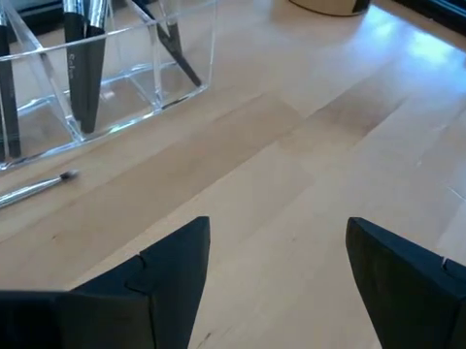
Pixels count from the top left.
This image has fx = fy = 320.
Lateral offset direction of the silver ferrule at (36,188) relative to the TCP: left or right?
Answer:
Left.
How far in the gripper's pointing direction does the silver ferrule at (36,188) lie beyond the fingertips?
Answer:
92 millimeters.
